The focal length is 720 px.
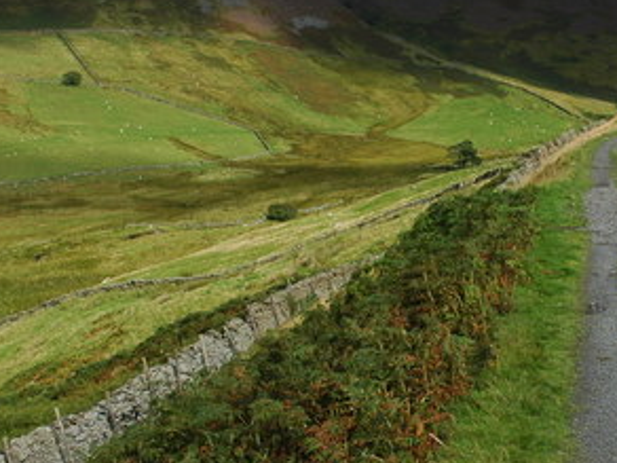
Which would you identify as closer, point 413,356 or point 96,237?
point 413,356

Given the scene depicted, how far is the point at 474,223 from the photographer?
2215 cm

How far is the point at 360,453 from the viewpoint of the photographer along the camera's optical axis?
29.8ft

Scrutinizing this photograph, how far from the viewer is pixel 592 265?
2095cm

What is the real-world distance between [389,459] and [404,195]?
61886 millimetres

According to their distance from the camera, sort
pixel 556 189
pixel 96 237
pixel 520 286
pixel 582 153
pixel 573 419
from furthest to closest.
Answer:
pixel 96 237 > pixel 582 153 > pixel 556 189 > pixel 520 286 > pixel 573 419

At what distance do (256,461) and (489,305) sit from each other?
8.44 meters

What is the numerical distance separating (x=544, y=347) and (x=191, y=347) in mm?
21693

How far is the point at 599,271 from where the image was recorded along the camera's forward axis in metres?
20.2

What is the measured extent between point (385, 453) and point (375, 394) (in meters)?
0.88

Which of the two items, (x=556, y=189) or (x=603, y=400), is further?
(x=556, y=189)

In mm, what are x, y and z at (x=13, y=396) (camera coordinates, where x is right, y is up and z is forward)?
(-14763, -8507, 40325)

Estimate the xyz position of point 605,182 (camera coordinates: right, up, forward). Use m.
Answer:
(15.88, 2.61, 36.45)

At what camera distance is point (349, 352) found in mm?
12245

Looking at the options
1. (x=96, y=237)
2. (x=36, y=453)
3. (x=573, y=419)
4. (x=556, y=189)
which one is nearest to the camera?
(x=573, y=419)

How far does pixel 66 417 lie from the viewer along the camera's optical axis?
1137 inches

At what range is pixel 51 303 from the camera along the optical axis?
58.0 metres

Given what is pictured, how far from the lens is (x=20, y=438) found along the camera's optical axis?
2765 centimetres

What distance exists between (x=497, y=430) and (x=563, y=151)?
157 feet

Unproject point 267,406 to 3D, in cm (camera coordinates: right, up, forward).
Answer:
(-50, -236, 988)

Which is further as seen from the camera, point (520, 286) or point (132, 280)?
point (132, 280)

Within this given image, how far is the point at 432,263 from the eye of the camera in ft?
57.9

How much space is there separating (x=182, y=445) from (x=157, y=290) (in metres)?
42.9
